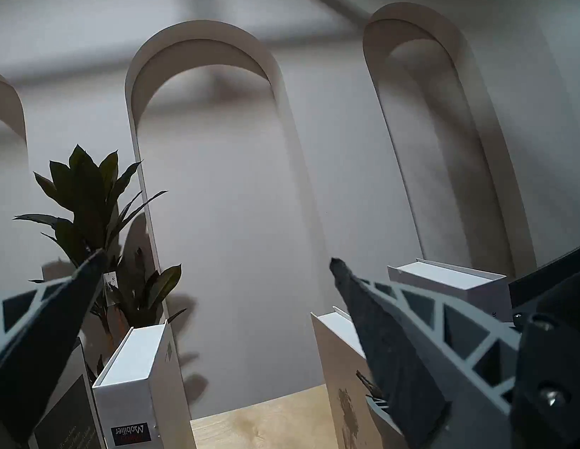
Relative to the camera, point (383, 91) sits at a depth of 208 centimeters.
Point (198, 234) sits 172 centimeters from the camera.
Between point (129, 260) and point (251, 379), the distance is 86 centimeters.
The image puts point (251, 379) at a depth of 175 centimeters.
Point (281, 28) has a depth from the camera of 171 centimeters.
Relative to the camera, point (129, 260) sits at a depth of 143 centimeters.
